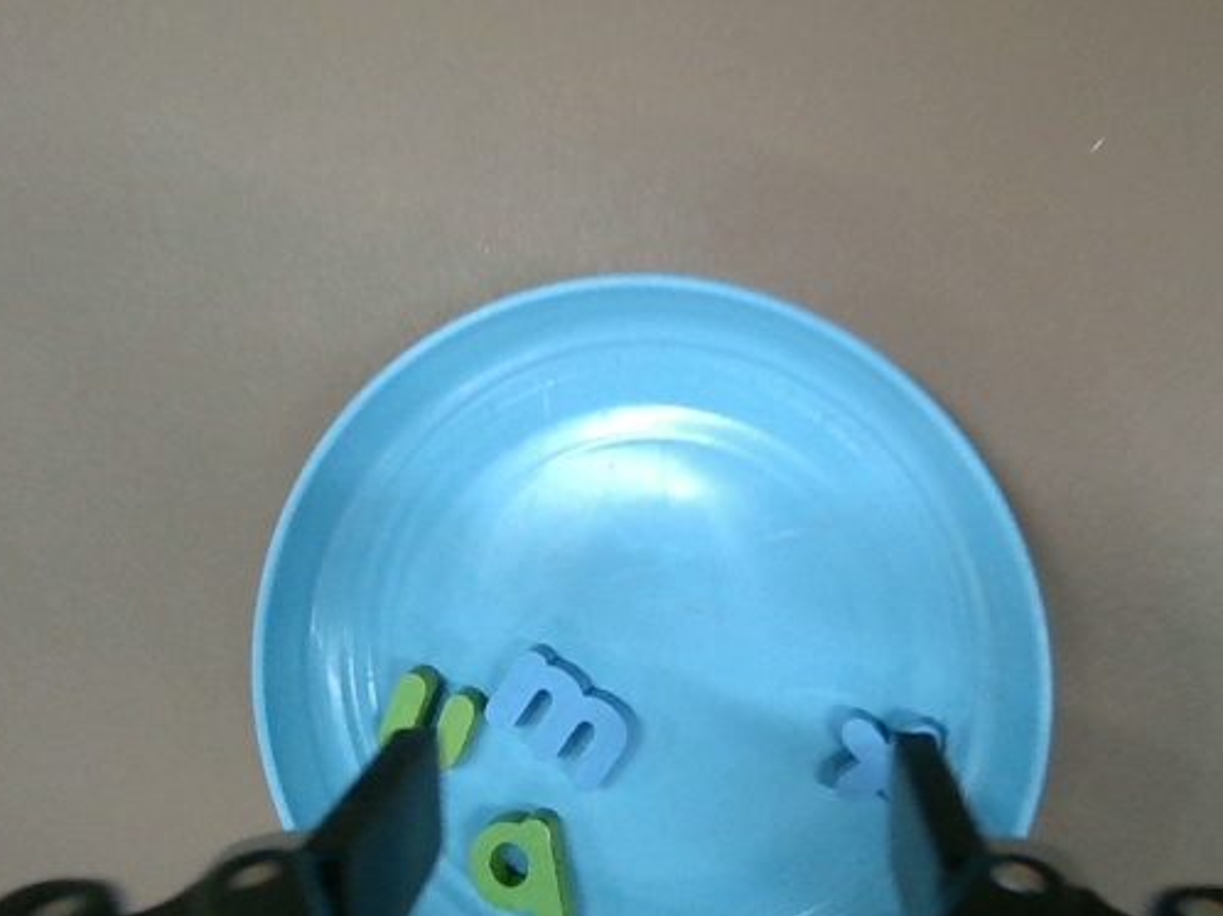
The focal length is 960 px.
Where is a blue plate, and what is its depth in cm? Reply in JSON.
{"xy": [669, 332], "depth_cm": 24.2}
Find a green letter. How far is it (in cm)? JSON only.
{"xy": [423, 701], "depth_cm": 25.5}
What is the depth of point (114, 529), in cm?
27.6
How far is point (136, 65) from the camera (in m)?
0.275
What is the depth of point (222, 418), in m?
0.272
